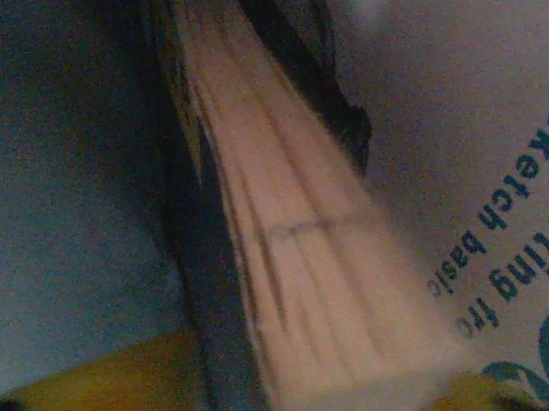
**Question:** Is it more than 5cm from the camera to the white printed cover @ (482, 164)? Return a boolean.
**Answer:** true

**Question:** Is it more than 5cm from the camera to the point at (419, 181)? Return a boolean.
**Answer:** true

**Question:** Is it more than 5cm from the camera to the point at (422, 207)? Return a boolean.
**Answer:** true

